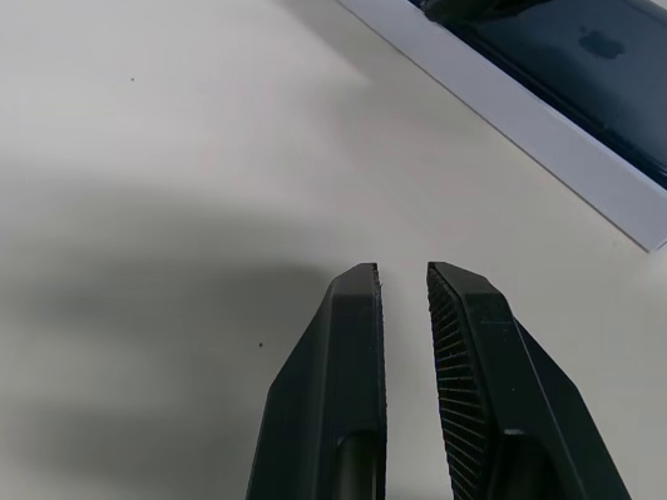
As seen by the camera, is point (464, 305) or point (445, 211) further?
point (445, 211)

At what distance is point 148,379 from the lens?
0.378 feet

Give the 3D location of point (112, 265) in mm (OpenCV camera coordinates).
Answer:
(-56, 4, 128)

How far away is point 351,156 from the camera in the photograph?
0.155 m

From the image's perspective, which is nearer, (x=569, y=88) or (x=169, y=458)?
(x=169, y=458)

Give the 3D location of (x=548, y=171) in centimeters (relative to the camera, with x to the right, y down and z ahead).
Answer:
(7.3, -2.7, 16.3)

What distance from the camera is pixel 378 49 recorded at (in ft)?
0.600

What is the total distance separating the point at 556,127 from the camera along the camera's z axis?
0.152m

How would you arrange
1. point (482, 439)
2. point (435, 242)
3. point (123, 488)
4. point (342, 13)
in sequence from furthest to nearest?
point (342, 13) → point (435, 242) → point (123, 488) → point (482, 439)

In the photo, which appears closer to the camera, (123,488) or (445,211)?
(123,488)

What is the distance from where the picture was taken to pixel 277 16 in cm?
18.8

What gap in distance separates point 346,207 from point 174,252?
4.9 centimetres

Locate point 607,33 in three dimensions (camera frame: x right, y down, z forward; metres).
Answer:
(0.099, -0.079, 0.170)

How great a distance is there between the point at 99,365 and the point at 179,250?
3.4 centimetres

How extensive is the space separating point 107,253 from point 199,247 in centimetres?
2.3

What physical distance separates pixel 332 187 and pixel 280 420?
3.75 inches

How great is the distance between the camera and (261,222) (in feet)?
0.454

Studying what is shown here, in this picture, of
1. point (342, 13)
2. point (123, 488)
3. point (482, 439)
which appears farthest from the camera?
point (342, 13)

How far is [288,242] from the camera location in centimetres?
13.6

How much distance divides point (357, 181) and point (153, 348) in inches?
2.91

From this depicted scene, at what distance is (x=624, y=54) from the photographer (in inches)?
6.49

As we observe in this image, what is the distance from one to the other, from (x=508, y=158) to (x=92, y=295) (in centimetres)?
13.1

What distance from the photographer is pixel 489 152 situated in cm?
16.3
